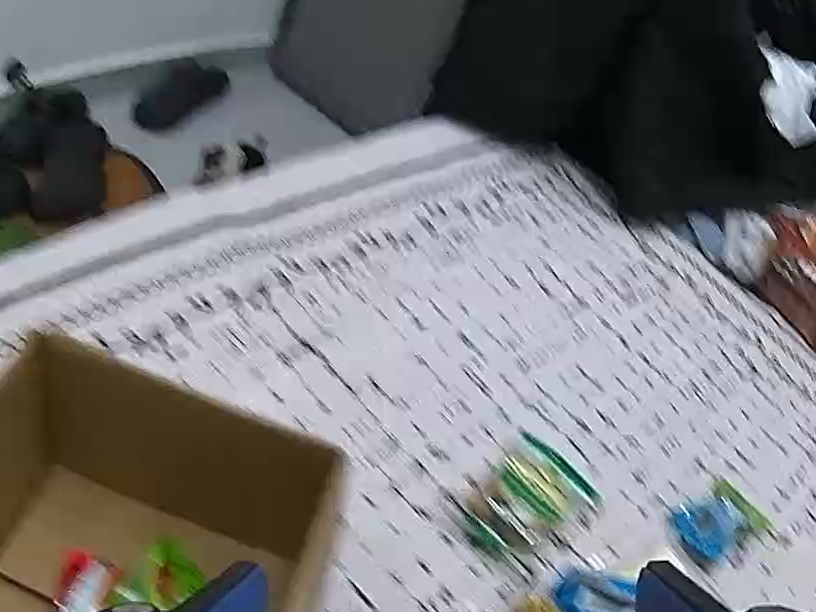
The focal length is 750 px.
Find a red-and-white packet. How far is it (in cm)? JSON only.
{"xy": [83, 587], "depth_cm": 28.5}
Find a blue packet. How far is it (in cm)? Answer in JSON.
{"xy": [592, 595], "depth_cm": 36.4}
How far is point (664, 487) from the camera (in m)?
0.468
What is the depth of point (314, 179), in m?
0.563
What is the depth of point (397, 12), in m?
1.318
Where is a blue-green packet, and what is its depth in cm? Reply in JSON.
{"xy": [718, 525], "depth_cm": 43.2}
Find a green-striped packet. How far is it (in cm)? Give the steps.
Pixel: (527, 495)
Edge pixels: (490, 471), (560, 535)
Size in pixels = sqrt((560 - 490)^2 + (535 - 471)^2) = 95 px
Actual size: about 5.2 cm
Distance = focal length * actual size / size in pixels = 750 * 5.2 / 95 = 41.1 cm
